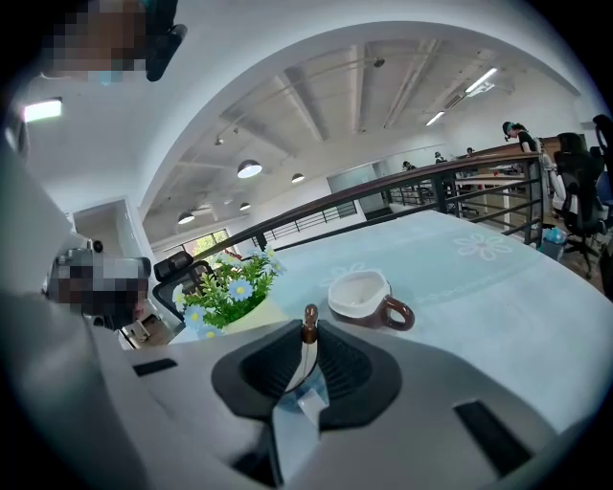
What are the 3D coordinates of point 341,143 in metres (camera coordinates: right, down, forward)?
(1.377, -4.293, 5.208)

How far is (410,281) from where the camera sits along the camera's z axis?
26.3 cm

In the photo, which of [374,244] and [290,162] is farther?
[290,162]

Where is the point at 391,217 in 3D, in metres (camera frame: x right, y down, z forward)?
(0.523, -0.179, 0.833)

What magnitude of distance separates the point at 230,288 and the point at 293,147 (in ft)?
20.96

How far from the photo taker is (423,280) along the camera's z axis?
9.68 inches

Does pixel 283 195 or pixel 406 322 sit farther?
pixel 283 195

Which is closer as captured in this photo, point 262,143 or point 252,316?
point 252,316

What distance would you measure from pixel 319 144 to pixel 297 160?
3.806 ft

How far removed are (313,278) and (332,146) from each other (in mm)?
6544

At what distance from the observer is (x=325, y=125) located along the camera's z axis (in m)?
4.27

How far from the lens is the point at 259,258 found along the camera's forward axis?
0.841 ft

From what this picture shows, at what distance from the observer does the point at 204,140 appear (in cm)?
257.0

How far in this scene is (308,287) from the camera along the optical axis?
0.40 m

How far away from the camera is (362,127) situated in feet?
15.57

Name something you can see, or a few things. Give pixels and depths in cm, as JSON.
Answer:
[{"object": "brown handle", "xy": [407, 323], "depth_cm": 15.2}]

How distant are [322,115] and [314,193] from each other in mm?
3150

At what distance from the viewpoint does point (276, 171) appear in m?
6.00
